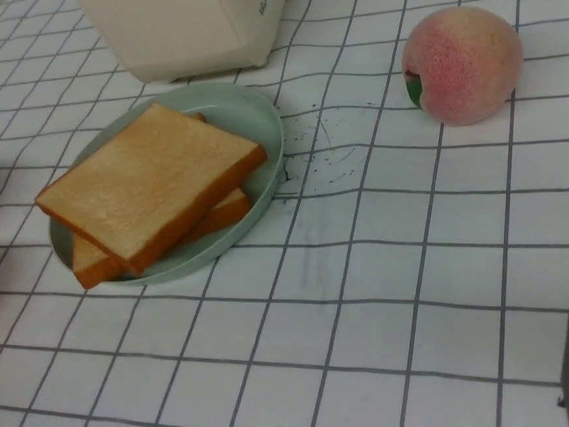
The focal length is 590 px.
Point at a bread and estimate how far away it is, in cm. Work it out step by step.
Pixel: (147, 179)
Endpoints: (85, 238), (210, 125)
Size in pixels = √((210 - 85)² + (238 - 125)²) = 169 px
Physical size ≈ 11.5 cm
Depth = focal length × physical size / size in pixels = 590 × 11.5 / 169 = 40.1 cm
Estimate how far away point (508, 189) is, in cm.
37.3
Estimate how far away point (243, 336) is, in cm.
36.2
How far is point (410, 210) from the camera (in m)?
0.383
